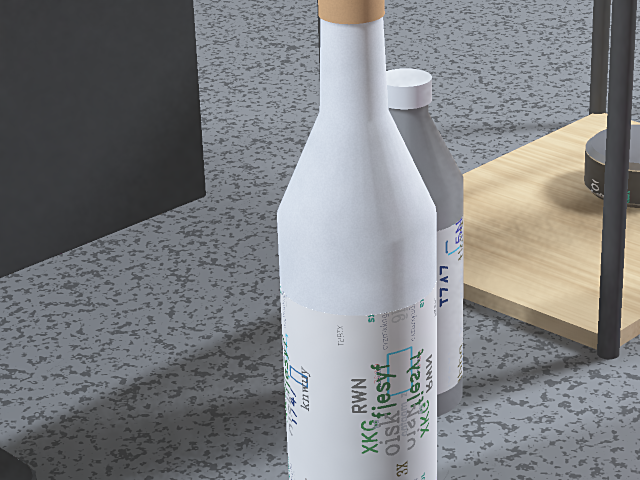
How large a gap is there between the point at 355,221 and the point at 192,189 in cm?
29.4

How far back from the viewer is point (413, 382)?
31.92 inches

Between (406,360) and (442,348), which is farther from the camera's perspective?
(442,348)

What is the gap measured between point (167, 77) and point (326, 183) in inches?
10.27

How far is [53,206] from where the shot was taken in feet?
3.19

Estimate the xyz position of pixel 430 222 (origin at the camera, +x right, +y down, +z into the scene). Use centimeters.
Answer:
(5.2, -0.8, 78.9)

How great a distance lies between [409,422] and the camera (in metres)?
0.82

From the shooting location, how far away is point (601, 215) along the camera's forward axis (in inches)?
47.61

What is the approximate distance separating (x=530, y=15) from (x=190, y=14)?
73.3cm

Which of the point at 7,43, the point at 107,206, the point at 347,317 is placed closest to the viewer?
the point at 347,317

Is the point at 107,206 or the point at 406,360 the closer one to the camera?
the point at 406,360

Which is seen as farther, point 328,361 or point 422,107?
point 422,107

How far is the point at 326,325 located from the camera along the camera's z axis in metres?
0.79

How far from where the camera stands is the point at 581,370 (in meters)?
1.03

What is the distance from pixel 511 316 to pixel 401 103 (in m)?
0.23

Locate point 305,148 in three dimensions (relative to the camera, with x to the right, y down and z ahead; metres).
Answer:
(-0.007, -0.043, 0.787)

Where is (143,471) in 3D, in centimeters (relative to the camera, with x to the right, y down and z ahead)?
(-9.9, 13.0, 94.5)

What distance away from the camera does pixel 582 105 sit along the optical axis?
144.2 centimetres

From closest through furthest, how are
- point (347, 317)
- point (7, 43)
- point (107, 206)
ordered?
point (347, 317) < point (7, 43) < point (107, 206)

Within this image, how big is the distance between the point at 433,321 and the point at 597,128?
1.928 ft

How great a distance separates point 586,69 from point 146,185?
62.5 cm

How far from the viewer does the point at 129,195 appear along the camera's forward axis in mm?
1010

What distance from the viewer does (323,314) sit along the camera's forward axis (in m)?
0.79
